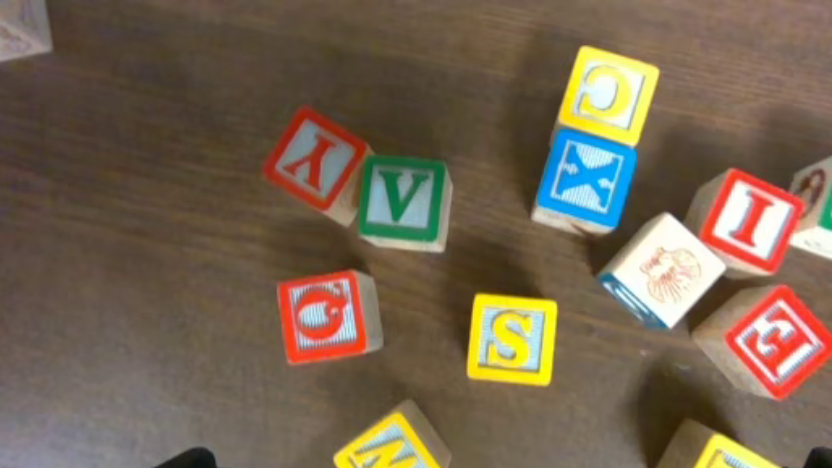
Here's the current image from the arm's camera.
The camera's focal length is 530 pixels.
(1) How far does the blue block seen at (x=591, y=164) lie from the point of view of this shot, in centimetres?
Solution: 19.1 cm
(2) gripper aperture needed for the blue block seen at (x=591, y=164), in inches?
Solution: 1.2 in
